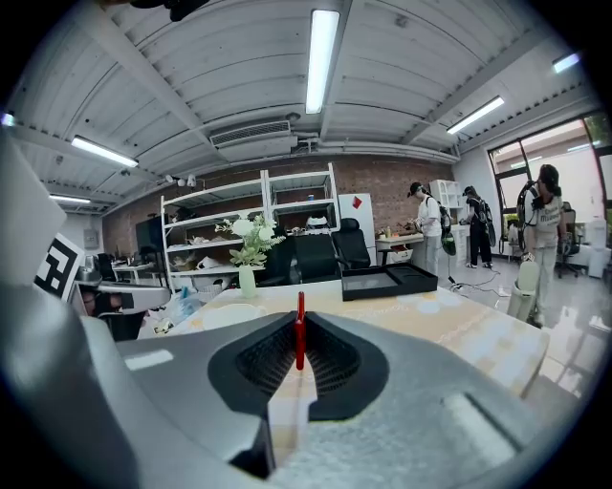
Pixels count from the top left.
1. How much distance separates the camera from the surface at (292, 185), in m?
2.32 m.
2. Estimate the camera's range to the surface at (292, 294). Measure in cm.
50 cm.
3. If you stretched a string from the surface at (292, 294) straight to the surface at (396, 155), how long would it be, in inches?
137 in.
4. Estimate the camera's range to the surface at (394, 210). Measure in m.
2.64 m.
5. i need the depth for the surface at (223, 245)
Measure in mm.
2374 mm.
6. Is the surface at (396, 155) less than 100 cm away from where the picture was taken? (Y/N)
N.
